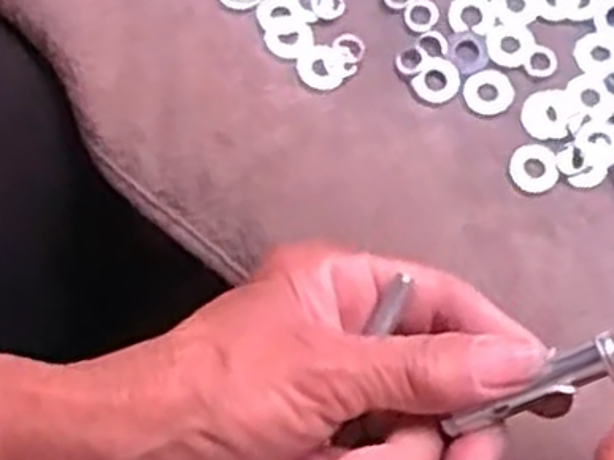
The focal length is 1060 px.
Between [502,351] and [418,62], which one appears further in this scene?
[418,62]

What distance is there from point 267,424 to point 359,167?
0.12m

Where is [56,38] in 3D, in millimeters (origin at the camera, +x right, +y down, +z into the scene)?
(-90, -68, 382)

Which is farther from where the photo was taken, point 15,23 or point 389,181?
point 15,23

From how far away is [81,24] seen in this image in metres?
0.38

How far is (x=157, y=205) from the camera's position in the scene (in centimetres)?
37.6

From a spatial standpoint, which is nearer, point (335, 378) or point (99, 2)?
point (335, 378)

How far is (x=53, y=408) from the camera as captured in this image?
0.27m

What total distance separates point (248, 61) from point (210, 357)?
138mm

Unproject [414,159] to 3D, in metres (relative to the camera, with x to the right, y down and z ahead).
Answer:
(0.037, -0.024, 0.358)

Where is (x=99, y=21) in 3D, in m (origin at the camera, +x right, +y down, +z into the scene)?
(-0.074, -0.074, 0.379)

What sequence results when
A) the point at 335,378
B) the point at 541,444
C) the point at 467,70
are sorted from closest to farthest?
the point at 335,378 → the point at 541,444 → the point at 467,70

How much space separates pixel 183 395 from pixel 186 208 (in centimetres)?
12.0

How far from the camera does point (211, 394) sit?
0.866 ft

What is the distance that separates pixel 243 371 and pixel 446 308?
6.4 centimetres

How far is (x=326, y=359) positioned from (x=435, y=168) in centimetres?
10.9

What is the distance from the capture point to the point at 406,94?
0.37 meters

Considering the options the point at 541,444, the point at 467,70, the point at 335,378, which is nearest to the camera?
the point at 335,378

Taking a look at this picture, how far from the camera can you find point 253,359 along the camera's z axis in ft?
0.89

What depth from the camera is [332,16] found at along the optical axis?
38.4 centimetres

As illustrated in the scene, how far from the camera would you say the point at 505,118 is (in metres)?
0.37

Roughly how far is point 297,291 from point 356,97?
0.10 m

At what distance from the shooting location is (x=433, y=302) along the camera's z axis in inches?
11.74
